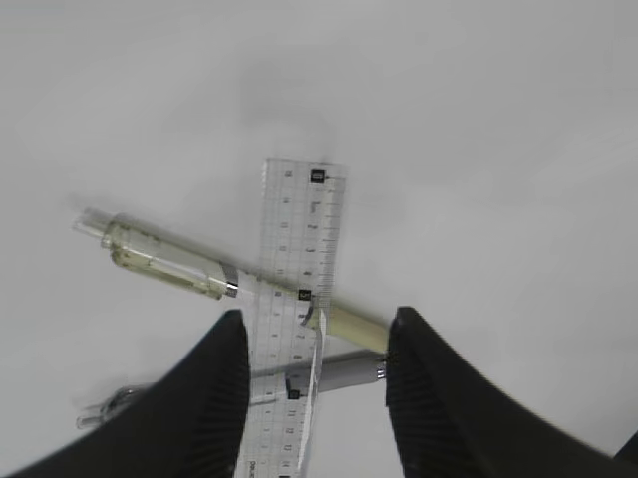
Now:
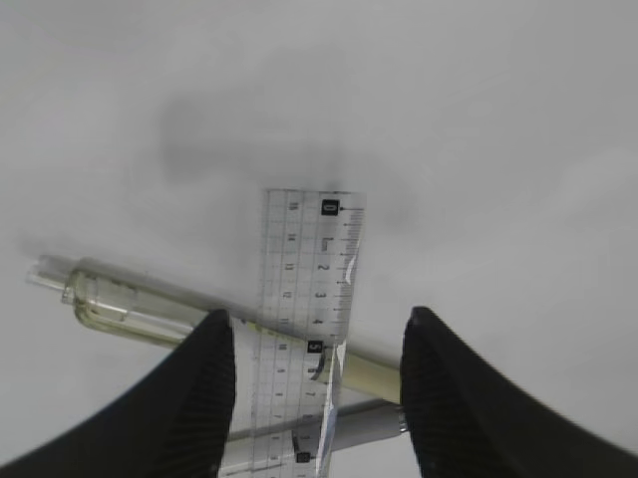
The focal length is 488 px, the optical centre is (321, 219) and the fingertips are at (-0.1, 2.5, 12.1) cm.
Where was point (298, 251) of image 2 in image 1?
[292, 212]
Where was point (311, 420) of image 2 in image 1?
[301, 360]
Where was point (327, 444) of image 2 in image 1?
[315, 389]
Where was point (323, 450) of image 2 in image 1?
[312, 395]
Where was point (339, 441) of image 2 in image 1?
[326, 383]
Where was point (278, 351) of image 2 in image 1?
[274, 297]
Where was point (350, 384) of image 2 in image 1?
[335, 332]
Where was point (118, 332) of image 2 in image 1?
[144, 273]
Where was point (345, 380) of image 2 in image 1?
[330, 330]
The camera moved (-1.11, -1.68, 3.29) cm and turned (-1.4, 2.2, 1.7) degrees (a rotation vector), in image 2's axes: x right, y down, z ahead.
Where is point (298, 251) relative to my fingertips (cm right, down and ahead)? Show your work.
Same point in image 1: (292, 212)
Lens distortion: small
With the camera's turn undone = (292, 212) rotated by (1.4, -2.2, -1.7) degrees = (273, 201)
Disparity in y = 201 - 251 = -50 px
Pixels from centre = 201 - 219 = -18 px
Depth = (focal length · move down - pixels from centre · move ahead) / disparity = (488 · (-1.68) - (-18) · 3.29) / (-50) = (-819.84 - (-59.22)) / (-50) = -760.62 / (-50) = 15.2 cm
Right of the camera = (x - centre x) · depth / focal length = (298 - 321) · 15.2 / 488 = -0.7 cm
Down from the camera = (y - centre y) · depth / focal length = (251 - 219) · 15.2 / 488 = 1.0 cm
From the fingertips = (right, down, depth) - fingertips = (-0.7, 1.0, 15.2) - (-0.1, 2.5, 12.1) = (-0.6, -1.5, 3.1) cm
Between the fingers? no
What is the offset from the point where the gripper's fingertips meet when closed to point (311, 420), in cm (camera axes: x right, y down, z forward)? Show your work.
Same point in image 1: (301, 360)
Lens distortion: small
With the camera's turn undone = (301, 360) rotated by (1.4, -2.2, -1.7) degrees = (286, 348)
Disparity in y = 348 - 420 = -72 px
Pixels from centre = 348 - 219 = 129 px
Depth = (focal length · move down - pixels from centre · move ahead) / disparity = (488 · (-1.68) - 129 · 3.29) / (-72) = (-819.84 - 424.41) / (-72) = -1244.25 / (-72) = 17.3 cm
Right of the camera = (x - centre x) · depth / focal length = (311 - 321) · 17.3 / 488 = -0.4 cm
Down from the camera = (y - centre y) · depth / focal length = (420 - 219) · 17.3 / 488 = 7.1 cm
From the fingertips = (right, down, depth) - fingertips = (-0.4, 7.1, 17.3) - (-0.1, 2.5, 12.1) = (-0.3, 4.6, 5.2) cm
Between the fingers? no
